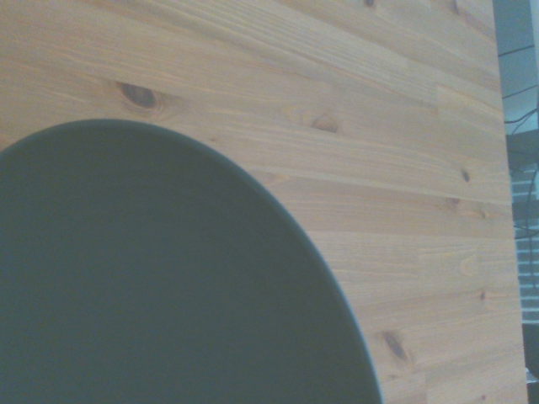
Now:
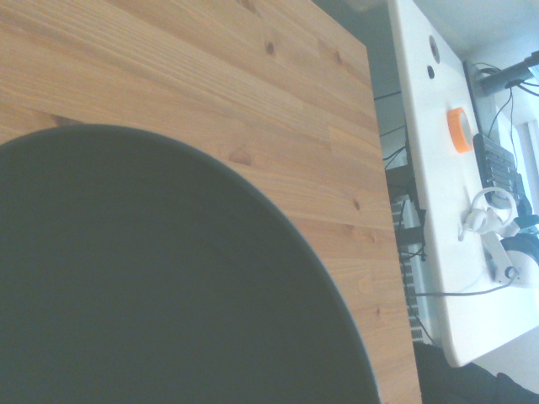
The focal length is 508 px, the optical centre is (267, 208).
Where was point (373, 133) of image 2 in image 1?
[494, 93]
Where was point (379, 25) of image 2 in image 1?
out of view
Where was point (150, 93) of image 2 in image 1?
[225, 56]
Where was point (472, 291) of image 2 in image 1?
out of view
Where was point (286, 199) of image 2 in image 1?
[377, 170]
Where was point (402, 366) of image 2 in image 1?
[508, 357]
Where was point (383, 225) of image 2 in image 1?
[498, 199]
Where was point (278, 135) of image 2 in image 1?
[372, 98]
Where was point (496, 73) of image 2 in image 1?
out of view
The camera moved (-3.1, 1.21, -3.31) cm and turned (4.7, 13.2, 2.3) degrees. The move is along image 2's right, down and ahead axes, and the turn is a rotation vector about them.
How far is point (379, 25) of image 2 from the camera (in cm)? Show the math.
Same point in image 1: out of view, so can't triangulate
Depth ≈ 118.8 cm
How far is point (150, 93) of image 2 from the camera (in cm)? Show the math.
Same point in image 1: (225, 56)
Lens distortion: small
Corrected for the turn = (225, 56) rotated by (-4.7, -13.2, -2.3) degrees = (99, 99)
Parallax in x = 99 − 150 = -51 px
Pixels from centre = 99 − 267 = -168 px
Depth = (focal length × move right − pixels from centre × move ahead) ÷ parallax = (508 × (-3.1) − (-168) × (-3.31)) ÷ (-51) = (-1574.8 − 556.08) ÷ (-51) = -2130.88 ÷ (-51) = 41.8 cm
